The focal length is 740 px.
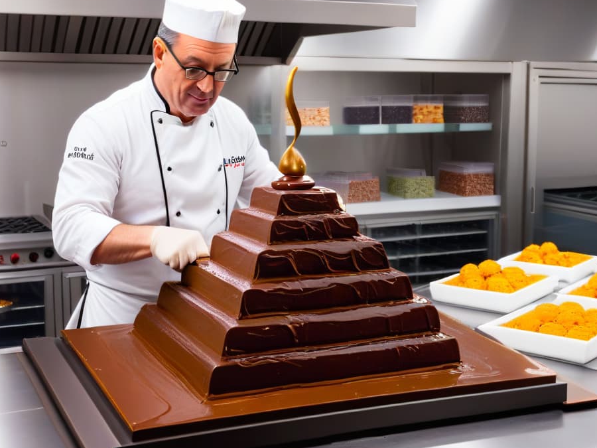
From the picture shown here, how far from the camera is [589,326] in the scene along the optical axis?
169 cm

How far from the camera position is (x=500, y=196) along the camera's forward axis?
4.18 metres

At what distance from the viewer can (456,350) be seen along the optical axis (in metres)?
1.33

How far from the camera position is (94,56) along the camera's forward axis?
11.4 feet

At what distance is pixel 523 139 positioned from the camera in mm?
4162

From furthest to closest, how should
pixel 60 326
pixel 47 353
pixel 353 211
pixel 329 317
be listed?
pixel 353 211 > pixel 60 326 > pixel 47 353 > pixel 329 317

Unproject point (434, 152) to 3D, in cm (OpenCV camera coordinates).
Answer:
(83, -44, 453)

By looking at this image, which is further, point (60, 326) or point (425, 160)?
point (425, 160)

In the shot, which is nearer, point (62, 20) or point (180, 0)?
point (180, 0)

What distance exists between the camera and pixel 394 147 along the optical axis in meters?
4.40

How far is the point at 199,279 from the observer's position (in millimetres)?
1407

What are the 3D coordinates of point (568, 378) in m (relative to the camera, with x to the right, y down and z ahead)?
(0.56, 0.32, 1.53)

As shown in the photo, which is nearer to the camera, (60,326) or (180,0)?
(180,0)

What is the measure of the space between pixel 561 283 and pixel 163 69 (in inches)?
53.5

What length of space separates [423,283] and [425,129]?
85cm

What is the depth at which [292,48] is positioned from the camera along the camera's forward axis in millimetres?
3558

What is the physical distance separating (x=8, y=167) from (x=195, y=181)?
176cm

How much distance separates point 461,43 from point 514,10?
423mm

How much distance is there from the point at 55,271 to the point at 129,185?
3.95 ft

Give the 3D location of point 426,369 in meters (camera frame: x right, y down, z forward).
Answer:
(0.22, 0.25, 1.29)

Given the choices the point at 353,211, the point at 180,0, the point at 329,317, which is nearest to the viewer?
the point at 329,317

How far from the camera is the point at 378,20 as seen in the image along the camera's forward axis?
292cm

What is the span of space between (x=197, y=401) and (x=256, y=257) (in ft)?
0.83
